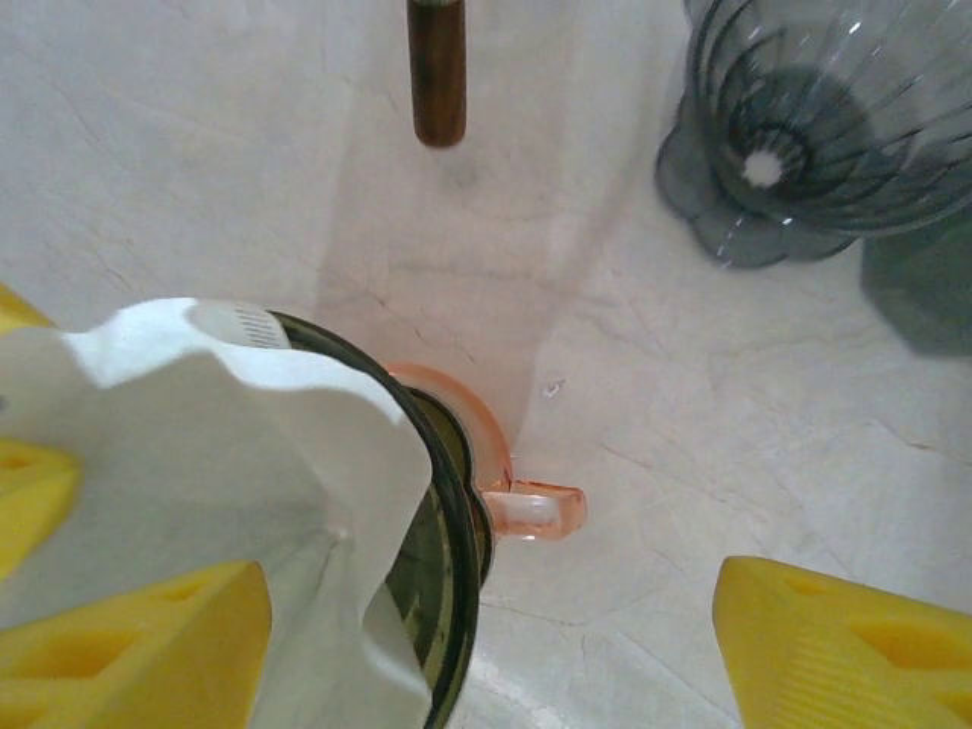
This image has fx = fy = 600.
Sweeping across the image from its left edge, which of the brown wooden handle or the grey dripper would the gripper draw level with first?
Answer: the brown wooden handle
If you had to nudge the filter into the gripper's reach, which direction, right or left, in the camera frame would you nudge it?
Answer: right
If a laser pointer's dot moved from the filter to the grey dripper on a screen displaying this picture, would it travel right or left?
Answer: right
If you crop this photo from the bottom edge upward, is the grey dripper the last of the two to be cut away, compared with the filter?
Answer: yes
